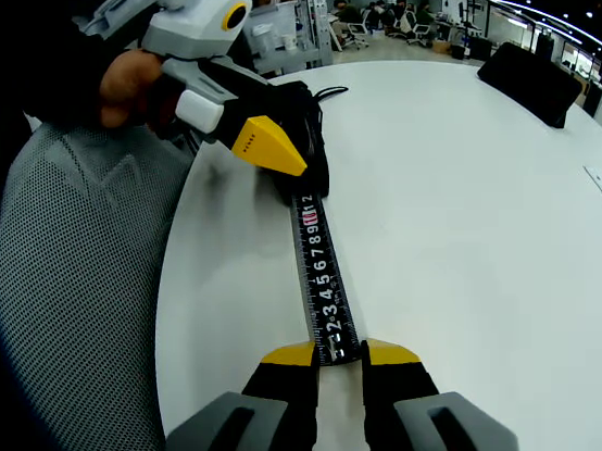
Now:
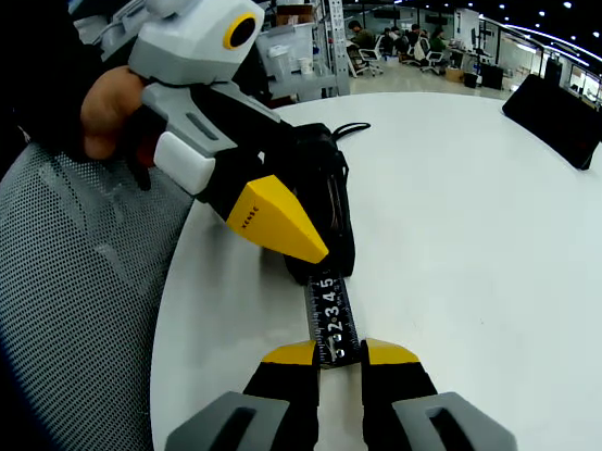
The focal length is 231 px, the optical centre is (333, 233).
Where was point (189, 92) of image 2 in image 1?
[197, 64]
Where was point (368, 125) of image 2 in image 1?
[347, 89]
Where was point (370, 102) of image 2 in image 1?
[350, 71]
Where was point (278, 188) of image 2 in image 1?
[270, 123]
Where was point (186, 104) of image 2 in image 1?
[197, 72]
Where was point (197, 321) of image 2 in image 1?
[201, 253]
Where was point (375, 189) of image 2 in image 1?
[351, 138]
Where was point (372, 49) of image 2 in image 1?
[359, 23]
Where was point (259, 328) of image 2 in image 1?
[254, 248]
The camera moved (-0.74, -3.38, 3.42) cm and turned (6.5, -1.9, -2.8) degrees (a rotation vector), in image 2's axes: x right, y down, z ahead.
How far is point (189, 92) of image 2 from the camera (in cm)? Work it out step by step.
In image 1: (197, 64)
Lens distortion: too large to triangulate
Depth by eye ≈ 10.5 cm
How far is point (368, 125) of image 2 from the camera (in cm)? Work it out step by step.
In image 1: (347, 89)
Lens distortion: too large to triangulate
Depth by eye ≈ 30.6 cm
